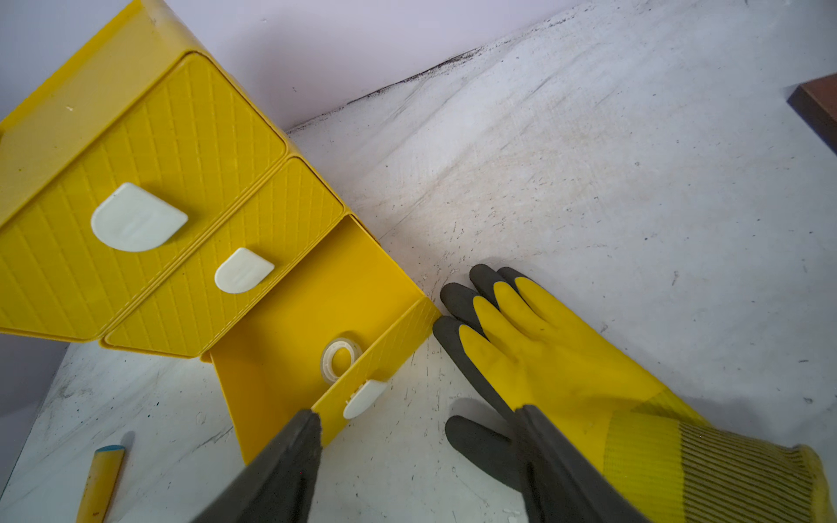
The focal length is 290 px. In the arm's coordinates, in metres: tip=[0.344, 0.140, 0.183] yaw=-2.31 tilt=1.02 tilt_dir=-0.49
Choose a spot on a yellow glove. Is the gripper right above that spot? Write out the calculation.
Yellow glove: pixel (545, 362)
Spot straight below the gripper: (488, 429)
Error right in the picture ≈ 0.046 m
Error up in the picture ≈ 0.040 m
Picture right, in the arm's axes = (cos(yaw), sin(yaw)) = (cos(-2.31), sin(-2.31)) = (-0.674, -0.739)
Picture up, in the arm's axes = (-sin(yaw), cos(yaw)) = (0.739, -0.674)
Move = error right · picture right + error up · picture up = 0.046 · (-0.674, -0.739) + 0.040 · (0.739, -0.674) = (-0.001, -0.061) m
New position = tip + move = (0.344, 0.140) + (-0.001, -0.061) = (0.343, 0.079) m
Length of the move = √((-0.001)² + (-0.061)²) = 0.061 m
Lined up (within 0.02 m)? 0.061 ≥ 0.02, so no
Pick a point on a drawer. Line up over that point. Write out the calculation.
Drawer: pixel (289, 215)
Spot straight below the gripper: (488, 429)
Error right in the picture ≈ -0.127 m
Error up in the picture ≈ 0.139 m
Picture right, in the arm's axes = (cos(yaw), sin(yaw)) = (cos(-2.31), sin(-2.31)) = (-0.674, -0.739)
Picture up, in the arm's axes = (-sin(yaw), cos(yaw)) = (0.739, -0.674)
Move = error right · picture right + error up · picture up = -0.127 · (-0.674, -0.739) + 0.139 · (0.739, -0.674) = (0.188, 0.000) m
New position = tip + move = (0.344, 0.140) + (0.188, 0.000) = (0.532, 0.140) m
Length of the move = √(0.188² + 0.000²) = 0.188 m
Already lined up (within 0.02 m)? 0.188 ≥ 0.02, so no
